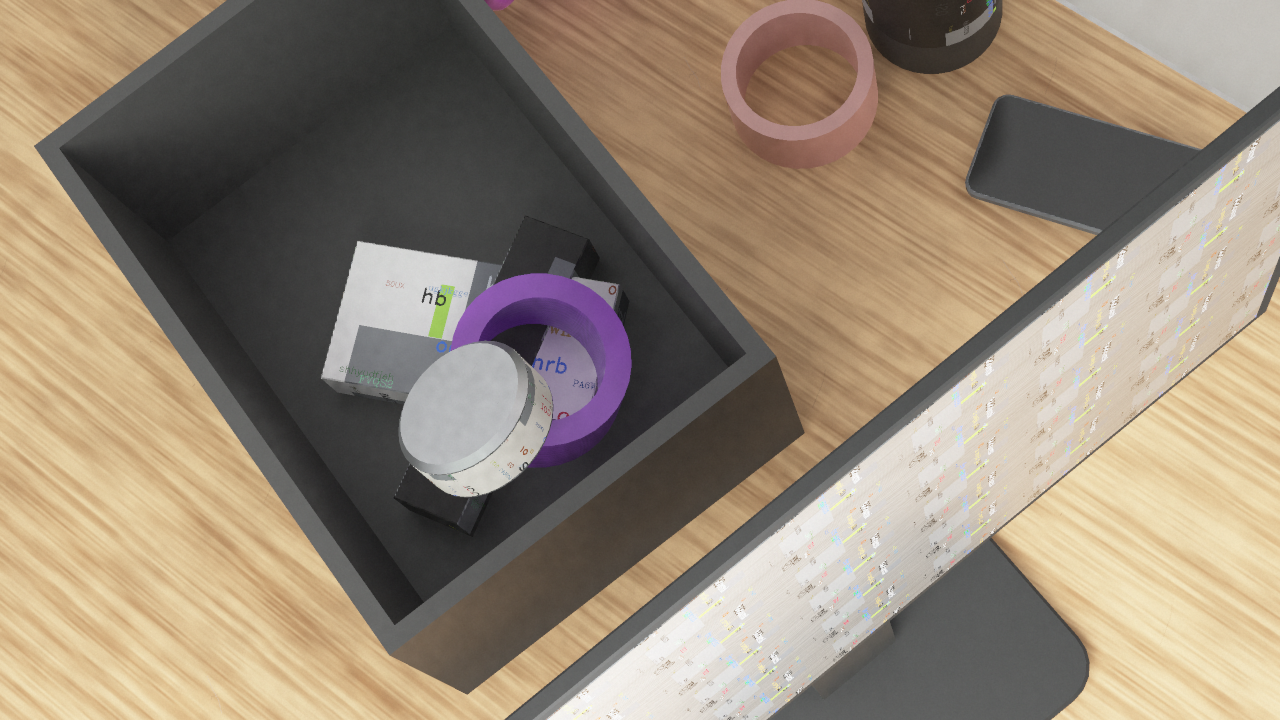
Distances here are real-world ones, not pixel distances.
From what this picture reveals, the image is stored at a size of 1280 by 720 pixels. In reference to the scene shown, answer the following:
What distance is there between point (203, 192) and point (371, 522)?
248 millimetres

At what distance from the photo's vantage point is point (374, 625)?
1113 millimetres

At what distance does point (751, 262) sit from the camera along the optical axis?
131.4cm

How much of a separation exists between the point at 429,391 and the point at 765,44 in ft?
1.108

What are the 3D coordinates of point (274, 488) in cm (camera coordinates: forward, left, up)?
(114.3, 20.0, -7.0)

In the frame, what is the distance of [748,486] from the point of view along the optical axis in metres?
1.275

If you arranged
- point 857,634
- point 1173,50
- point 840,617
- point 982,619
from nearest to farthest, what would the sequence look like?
point 840,617
point 857,634
point 982,619
point 1173,50

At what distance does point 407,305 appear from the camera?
4.273 ft

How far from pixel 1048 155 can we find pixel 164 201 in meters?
0.561

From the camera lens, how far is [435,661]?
1.169 m

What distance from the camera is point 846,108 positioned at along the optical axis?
1.280 meters

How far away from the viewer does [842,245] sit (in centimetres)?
130.7

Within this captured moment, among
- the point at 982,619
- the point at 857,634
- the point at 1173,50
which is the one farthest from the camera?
the point at 1173,50

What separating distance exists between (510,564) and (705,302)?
0.577 feet

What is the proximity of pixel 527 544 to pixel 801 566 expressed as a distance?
0.971 feet

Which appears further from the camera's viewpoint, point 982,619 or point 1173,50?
point 1173,50

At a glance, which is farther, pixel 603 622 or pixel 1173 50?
pixel 1173 50

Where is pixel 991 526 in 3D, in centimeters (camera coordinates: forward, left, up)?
(106.6, -18.0, -8.5)

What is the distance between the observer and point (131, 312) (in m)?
1.376

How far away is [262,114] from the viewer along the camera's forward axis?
1.333 m

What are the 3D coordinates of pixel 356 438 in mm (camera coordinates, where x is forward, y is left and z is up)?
(1322, 180, -50)

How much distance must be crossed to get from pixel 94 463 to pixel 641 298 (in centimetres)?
37.1

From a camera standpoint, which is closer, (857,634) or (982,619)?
(857,634)
